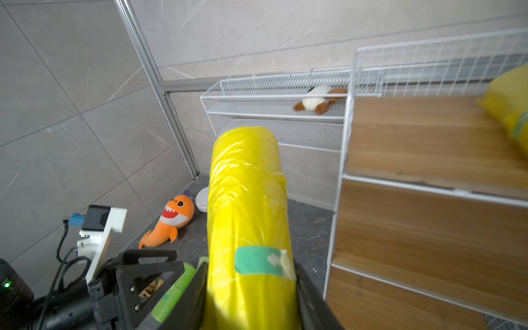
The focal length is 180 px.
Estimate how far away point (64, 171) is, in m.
0.571
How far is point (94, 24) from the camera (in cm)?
58.1
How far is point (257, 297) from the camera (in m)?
0.067
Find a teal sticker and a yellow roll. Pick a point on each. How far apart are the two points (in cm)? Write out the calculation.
Teal sticker: at (255, 259), depth ≈ 7.4 cm
Yellow roll: at (252, 296), depth ≈ 6.7 cm
Offset in the image plane ≈ 0.9 cm
Depth offset = 7.4 − 6.7 = 0.7 cm
Total distance = √(offset in the image plane² + depth offset²) = √(0.9² + 0.7²) = 1.1 cm
